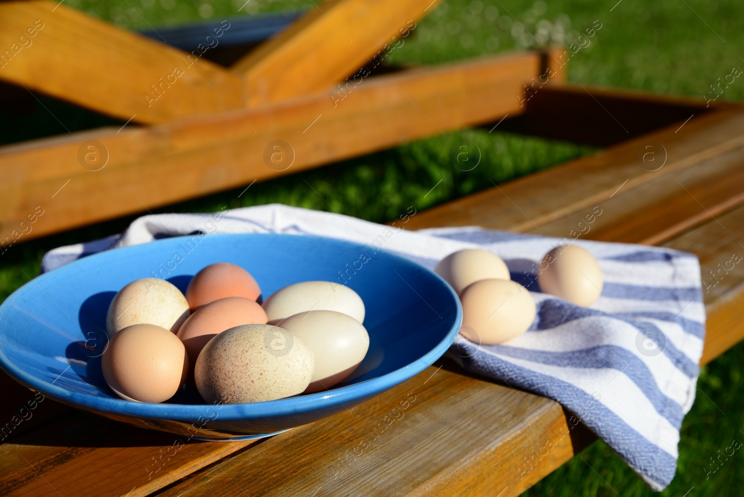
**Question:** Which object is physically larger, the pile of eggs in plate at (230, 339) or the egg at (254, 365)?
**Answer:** The pile of eggs in plate is bigger in reality.

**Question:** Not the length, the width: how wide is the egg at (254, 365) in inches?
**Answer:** It measures about 1.4 inches.

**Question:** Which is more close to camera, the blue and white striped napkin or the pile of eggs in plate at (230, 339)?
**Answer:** The pile of eggs in plate is closer.

